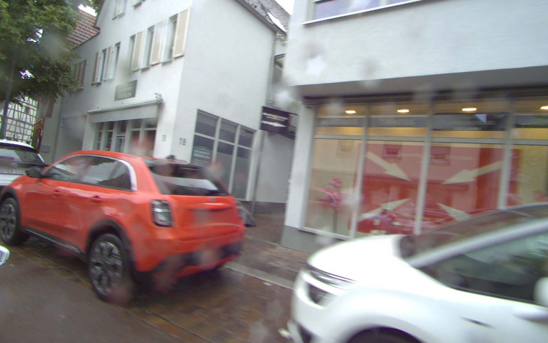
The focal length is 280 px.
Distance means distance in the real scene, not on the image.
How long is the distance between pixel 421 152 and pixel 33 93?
569 inches

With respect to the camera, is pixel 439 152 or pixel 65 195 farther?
pixel 439 152

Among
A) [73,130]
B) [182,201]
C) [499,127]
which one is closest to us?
[182,201]

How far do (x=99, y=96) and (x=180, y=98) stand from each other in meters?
6.30

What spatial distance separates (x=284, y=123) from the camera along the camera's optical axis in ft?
21.7

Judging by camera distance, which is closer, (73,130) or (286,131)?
(286,131)

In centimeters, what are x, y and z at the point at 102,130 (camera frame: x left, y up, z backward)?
(704, 162, -1173)

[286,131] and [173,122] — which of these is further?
[173,122]

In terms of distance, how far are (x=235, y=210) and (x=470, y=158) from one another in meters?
4.80

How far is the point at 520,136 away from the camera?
522cm

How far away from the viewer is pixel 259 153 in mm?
11237

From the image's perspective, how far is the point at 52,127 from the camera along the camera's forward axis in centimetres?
1598

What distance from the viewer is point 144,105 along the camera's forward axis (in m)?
9.13

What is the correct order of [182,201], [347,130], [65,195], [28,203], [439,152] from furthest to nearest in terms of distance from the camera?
[347,130], [439,152], [28,203], [65,195], [182,201]

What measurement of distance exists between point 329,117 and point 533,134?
3.92m

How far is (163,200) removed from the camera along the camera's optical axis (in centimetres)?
292

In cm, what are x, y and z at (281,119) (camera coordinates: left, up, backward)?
(-16, 116, -658)

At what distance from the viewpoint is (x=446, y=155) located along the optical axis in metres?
5.80

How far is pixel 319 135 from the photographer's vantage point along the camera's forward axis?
6.82 meters

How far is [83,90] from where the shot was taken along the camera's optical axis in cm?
1385

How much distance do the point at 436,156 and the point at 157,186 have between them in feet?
17.9

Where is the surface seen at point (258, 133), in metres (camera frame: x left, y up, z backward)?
(0.61, 1.42, -11.14)

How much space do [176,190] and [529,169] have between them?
6.06 meters
